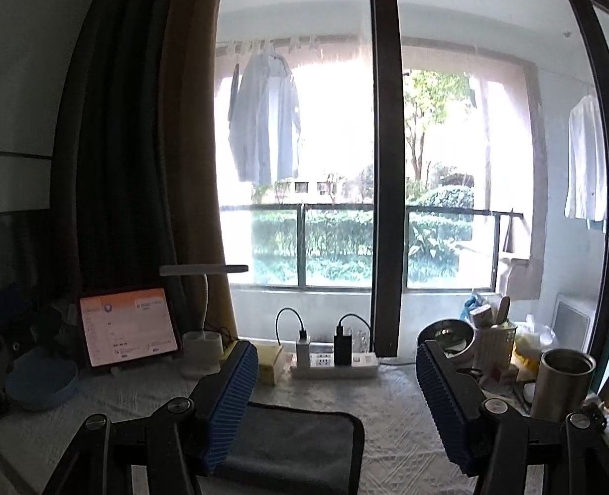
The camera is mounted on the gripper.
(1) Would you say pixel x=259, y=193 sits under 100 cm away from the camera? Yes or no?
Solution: yes
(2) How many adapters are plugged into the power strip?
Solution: two
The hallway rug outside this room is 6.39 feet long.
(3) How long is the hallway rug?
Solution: 6.39 feet
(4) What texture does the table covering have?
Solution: wrinkled
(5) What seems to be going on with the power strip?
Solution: charging or powering devices
